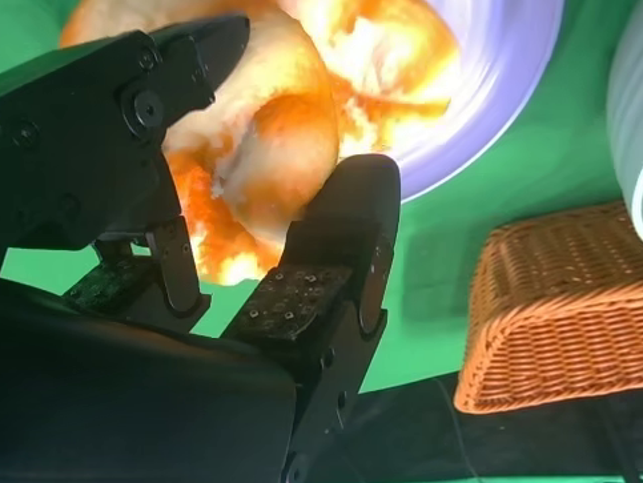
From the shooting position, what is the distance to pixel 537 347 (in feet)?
1.49

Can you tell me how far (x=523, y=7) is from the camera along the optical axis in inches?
8.69

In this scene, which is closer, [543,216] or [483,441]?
[543,216]

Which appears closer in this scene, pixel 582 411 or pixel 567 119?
pixel 567 119

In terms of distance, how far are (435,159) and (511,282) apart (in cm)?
10.3

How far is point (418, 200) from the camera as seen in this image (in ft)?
1.07

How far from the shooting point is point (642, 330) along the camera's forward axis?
0.45 m

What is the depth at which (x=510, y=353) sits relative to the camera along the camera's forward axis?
0.45m

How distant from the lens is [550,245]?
1.126ft

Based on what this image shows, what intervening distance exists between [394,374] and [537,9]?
15.64 inches

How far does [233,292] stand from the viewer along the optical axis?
0.40m

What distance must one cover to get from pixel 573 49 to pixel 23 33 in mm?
251

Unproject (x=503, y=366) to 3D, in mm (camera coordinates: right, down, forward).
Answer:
(158, 109, 450)

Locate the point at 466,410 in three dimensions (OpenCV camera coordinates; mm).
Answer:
(121, 142, 432)

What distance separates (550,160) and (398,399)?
0.64m

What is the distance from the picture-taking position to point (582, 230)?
0.35 meters

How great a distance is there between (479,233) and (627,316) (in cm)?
19.7

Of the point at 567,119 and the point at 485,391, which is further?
the point at 485,391

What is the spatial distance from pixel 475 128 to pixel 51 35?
200mm

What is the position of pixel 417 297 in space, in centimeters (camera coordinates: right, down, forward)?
(7.7, 4.6, 42.1)

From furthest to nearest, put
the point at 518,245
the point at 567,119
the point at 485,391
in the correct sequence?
the point at 485,391, the point at 518,245, the point at 567,119

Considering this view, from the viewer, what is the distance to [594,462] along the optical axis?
828 millimetres

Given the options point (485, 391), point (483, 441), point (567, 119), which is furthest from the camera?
point (483, 441)
